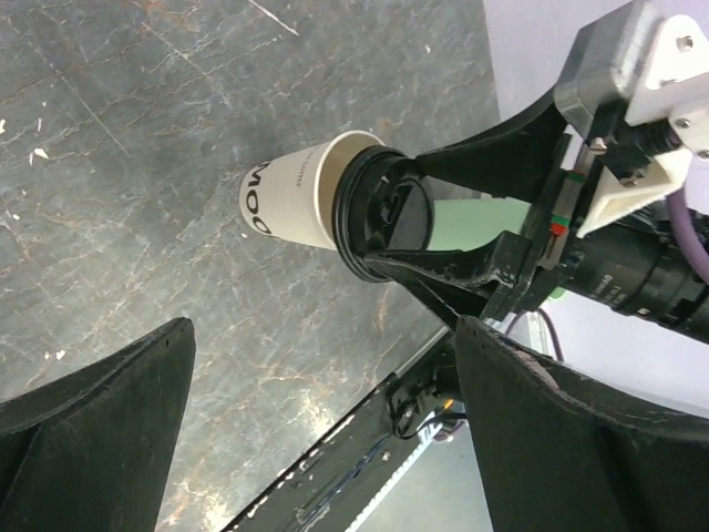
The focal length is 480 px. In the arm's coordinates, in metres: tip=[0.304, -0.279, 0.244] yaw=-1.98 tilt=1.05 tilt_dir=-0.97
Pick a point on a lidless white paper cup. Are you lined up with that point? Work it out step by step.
Lidless white paper cup: pixel (290, 185)
Spot straight below the gripper: (88, 282)
Offset right in the image ≈ 0.109 m
Offset up in the image ≈ 0.065 m
Image right, in the arm's axes = (cos(yaw), sin(yaw)) = (cos(-1.98), sin(-1.98)) = (-0.398, -0.917)
Image up, in the arm's axes = (-sin(yaw), cos(yaw)) = (0.917, -0.398)
Move = offset right * image right + offset up * image up = 0.109 * (-0.398, -0.917) + 0.065 * (0.917, -0.398) = (0.016, -0.126) m
New position = tip + move = (0.304, -0.279) + (0.016, -0.126) = (0.320, -0.405) m
Distance to move = sqrt(0.016^2 + (-0.126)^2) = 0.127 m
Lined up (within 0.02 m)? 0.127 >= 0.02, so no
